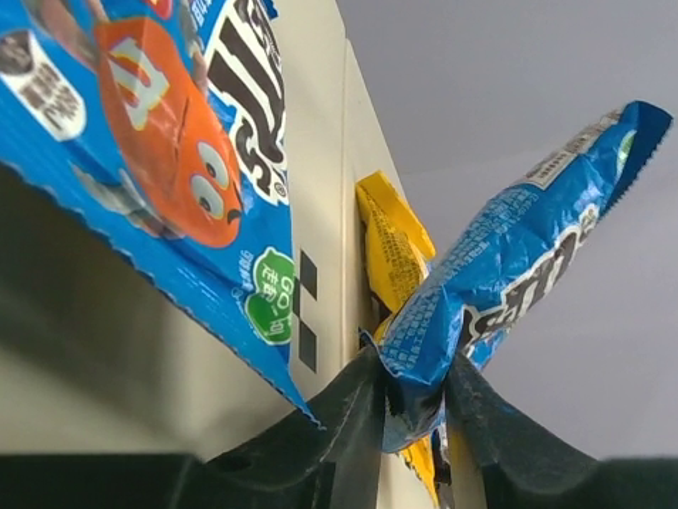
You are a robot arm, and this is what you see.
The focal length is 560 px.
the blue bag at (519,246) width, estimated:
2.7 centimetres
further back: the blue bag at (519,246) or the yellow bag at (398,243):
the yellow bag
